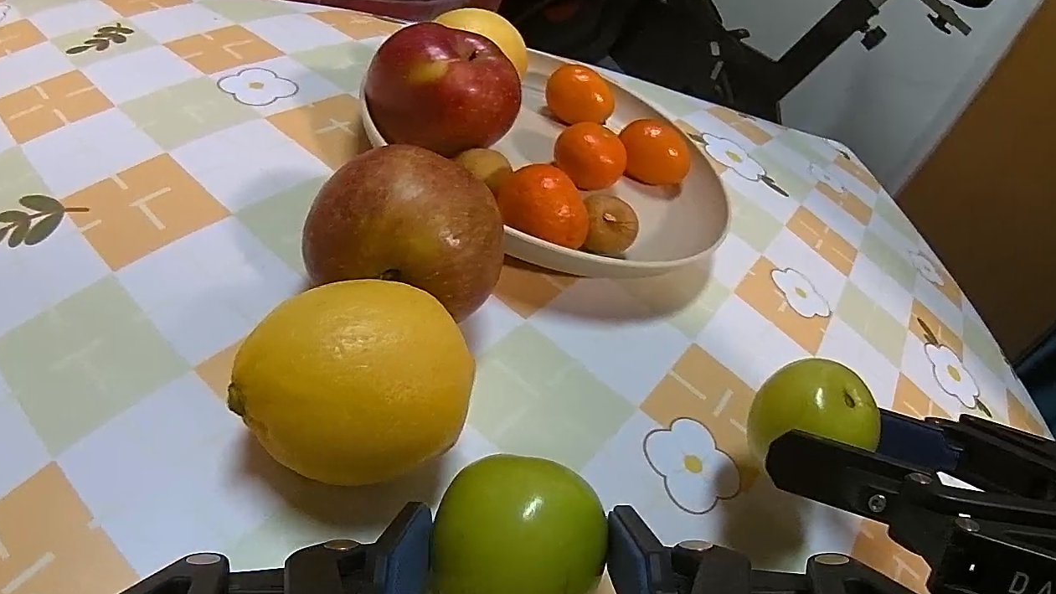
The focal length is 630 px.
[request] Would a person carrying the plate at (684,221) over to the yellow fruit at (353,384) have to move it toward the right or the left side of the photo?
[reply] left
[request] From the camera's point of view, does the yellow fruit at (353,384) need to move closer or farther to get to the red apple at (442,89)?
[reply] farther
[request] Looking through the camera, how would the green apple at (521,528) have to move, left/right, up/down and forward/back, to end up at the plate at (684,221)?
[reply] 3.4 inches to the right, 4.4 inches up and 7.1 inches forward
